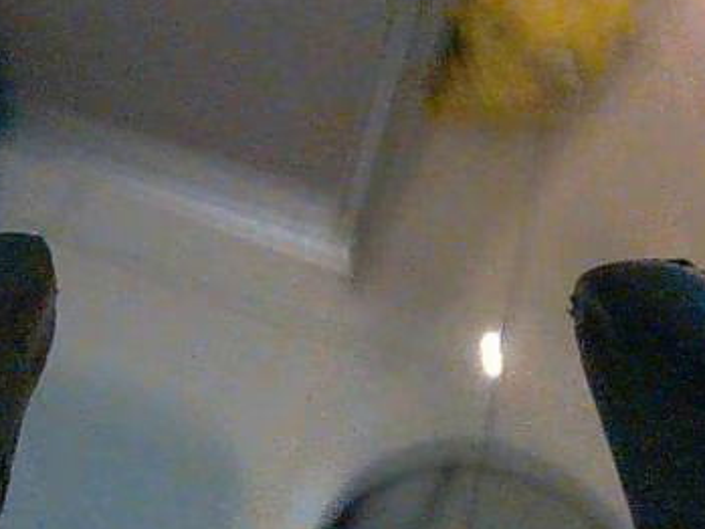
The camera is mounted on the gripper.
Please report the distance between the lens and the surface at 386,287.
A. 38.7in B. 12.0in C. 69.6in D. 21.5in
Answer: A. 38.7in
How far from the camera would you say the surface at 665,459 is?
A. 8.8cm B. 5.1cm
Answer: A. 8.8cm
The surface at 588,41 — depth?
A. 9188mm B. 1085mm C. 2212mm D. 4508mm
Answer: B. 1085mm
